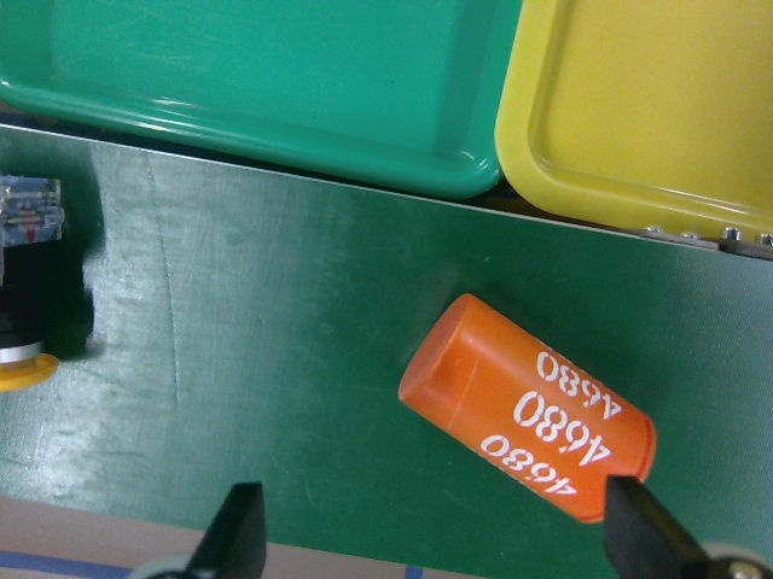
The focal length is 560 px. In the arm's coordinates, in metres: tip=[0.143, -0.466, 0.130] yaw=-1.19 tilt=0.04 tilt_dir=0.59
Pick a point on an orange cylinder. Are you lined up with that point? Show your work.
Orange cylinder: pixel (481, 379)
Going straight down, the gripper lands at: (420, 422)
Gap right in the picture: about 0.018 m
Gap up in the picture: about 0.026 m
Picture right, in the arm's axes = (cos(yaw), sin(yaw)) = (cos(-1.19), sin(-1.19)) = (0.372, -0.928)
Picture up, in the arm's axes = (-sin(yaw), cos(yaw)) = (0.928, 0.372)
Move = gap right * picture right + gap up * picture up = 0.018 * (0.372, -0.928) + 0.026 * (0.928, 0.372) = (0.031, -0.007) m
Goal = tip + move = (0.143, -0.466) + (0.031, -0.007) = (0.174, -0.473) m
Length of the move = sqrt(0.031^2 + (-0.007)^2) = 0.032 m
Lined up (within 0.02 m)? 0.032 >= 0.02, so no
